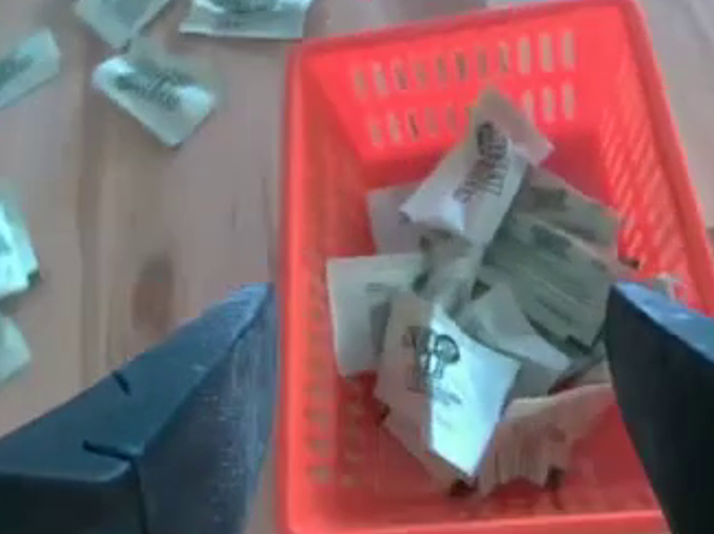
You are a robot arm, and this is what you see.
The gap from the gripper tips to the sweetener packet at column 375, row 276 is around 11 centimeters.
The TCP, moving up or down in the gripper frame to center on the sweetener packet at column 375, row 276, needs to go 5 centimeters down.
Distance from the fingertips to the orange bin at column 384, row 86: 15 centimeters.
